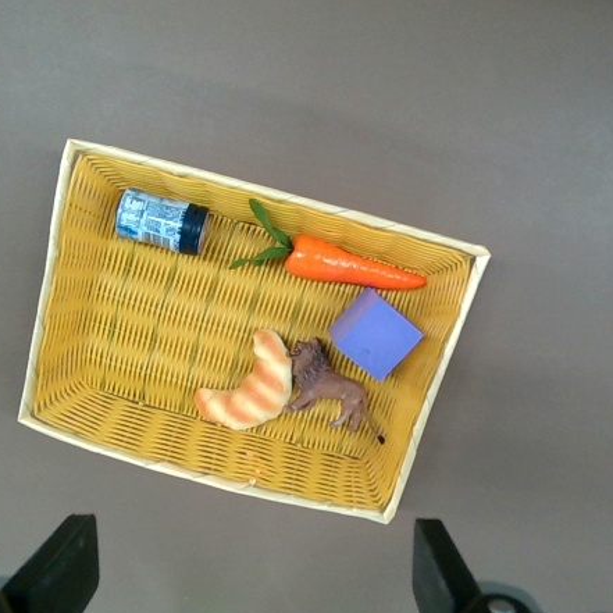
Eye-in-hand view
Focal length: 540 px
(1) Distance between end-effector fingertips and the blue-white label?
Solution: 15.1 inches
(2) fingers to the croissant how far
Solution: 15.2 inches
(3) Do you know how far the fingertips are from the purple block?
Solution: 13.8 inches
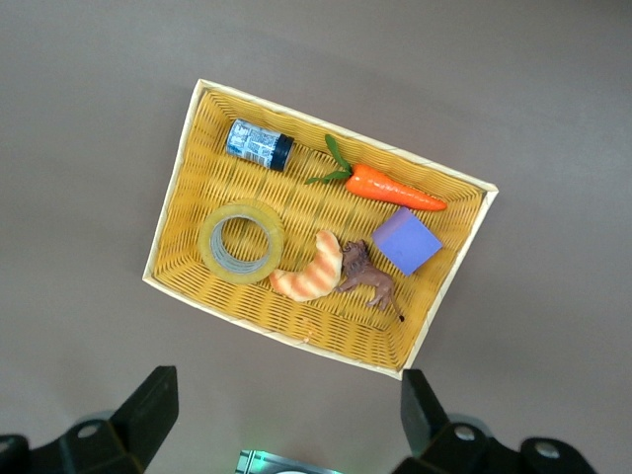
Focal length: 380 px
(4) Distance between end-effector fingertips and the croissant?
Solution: 14.6 inches
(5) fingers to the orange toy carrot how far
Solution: 14.4 inches
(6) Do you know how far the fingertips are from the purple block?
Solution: 13.7 inches
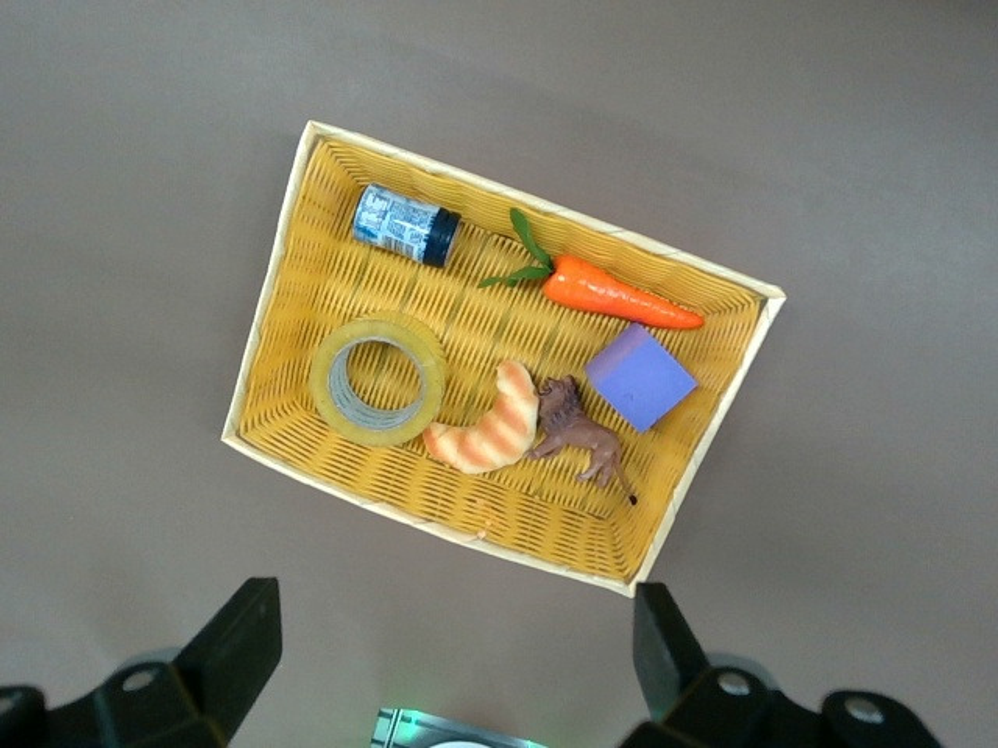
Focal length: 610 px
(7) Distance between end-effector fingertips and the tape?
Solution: 14.6 inches
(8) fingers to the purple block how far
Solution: 13.6 inches
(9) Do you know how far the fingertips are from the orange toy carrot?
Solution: 14.3 inches
